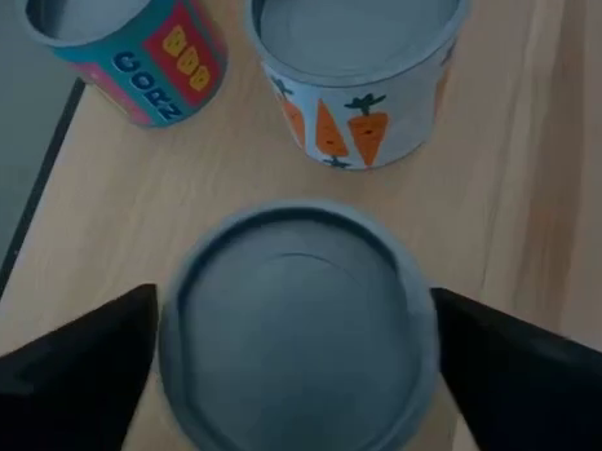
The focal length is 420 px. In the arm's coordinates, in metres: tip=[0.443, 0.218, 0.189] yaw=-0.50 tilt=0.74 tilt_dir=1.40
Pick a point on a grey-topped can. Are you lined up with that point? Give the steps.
Grey-topped can: at (297, 328)
Spot straight below the gripper: (302, 309)
Gap right in the image ≈ 0.001 m
Gap up in the image ≈ -0.006 m
Image right, in the arm's axes = (cos(yaw), sin(yaw)) = (cos(-0.50), sin(-0.50)) = (0.878, -0.479)
Image up, in the arm's axes = (-sin(yaw), cos(yaw)) = (0.479, 0.878)
Move = gap right * image right + gap up * image up = 0.001 * (0.878, -0.479) + (-0.006) * (0.479, 0.878) = (-0.002, -0.006) m
Target = tip + move = (0.443, 0.218) + (-0.002, -0.006) = (0.441, 0.212) m
Distance to move = sqrt((-0.002)^2 + (-0.006)^2) = 0.006 m
Lined up (within 0.02 m)? 0.006 < 0.02, so yes
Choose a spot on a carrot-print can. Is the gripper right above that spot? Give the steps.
Carrot-print can: at (361, 71)
Spot straight below the gripper: (302, 309)
Gap right in the image ≈ 0.021 m
Gap up in the image ≈ 0.063 m
Image right, in the arm's axes = (cos(yaw), sin(yaw)) = (cos(-0.50), sin(-0.50)) = (0.878, -0.479)
Image up, in the arm's axes = (-sin(yaw), cos(yaw)) = (0.479, 0.878)
Move = gap right * image right + gap up * image up = 0.021 * (0.878, -0.479) + 0.063 * (0.479, 0.878) = (0.049, 0.045) m
Target = tip + move = (0.443, 0.218) + (0.049, 0.045) = (0.492, 0.263) m
Distance to move = sqrt(0.049^2 + 0.045^2) = 0.067 m
Lined up (within 0.02 m)? 0.067 >= 0.02, so no
